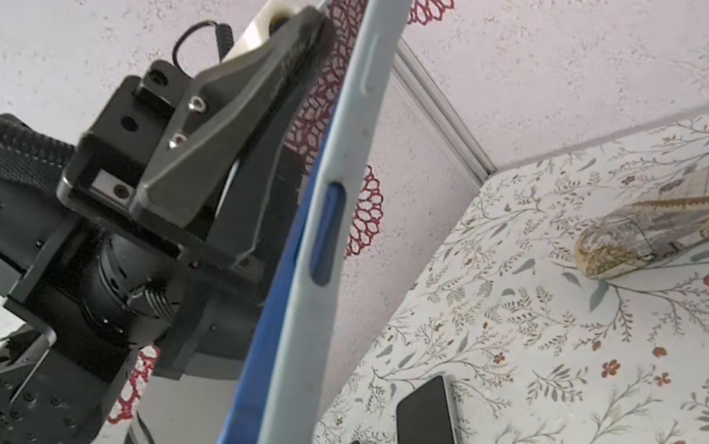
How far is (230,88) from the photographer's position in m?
0.183

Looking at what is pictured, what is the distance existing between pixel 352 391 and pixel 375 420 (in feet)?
0.312

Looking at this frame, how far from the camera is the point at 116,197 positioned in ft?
0.636

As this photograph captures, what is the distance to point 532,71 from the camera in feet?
2.496

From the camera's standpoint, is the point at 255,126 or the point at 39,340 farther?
the point at 39,340

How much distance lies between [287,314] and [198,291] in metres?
0.144

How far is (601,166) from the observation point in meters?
0.669

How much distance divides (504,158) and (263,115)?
2.650 ft

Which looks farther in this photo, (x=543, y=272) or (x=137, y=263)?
(x=543, y=272)

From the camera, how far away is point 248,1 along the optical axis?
81.1cm

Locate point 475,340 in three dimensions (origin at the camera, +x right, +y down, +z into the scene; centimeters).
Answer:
(14.0, 13.1, 58.9)

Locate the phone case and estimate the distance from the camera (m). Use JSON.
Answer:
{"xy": [372, 45], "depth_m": 0.123}

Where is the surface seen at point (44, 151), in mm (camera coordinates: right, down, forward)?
(-140, -28, 231)

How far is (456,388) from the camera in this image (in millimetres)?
549

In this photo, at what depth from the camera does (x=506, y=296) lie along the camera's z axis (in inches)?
24.01

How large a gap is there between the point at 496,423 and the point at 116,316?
14.22 inches

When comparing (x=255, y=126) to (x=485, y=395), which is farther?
(x=485, y=395)

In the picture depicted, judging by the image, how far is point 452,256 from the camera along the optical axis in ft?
2.576
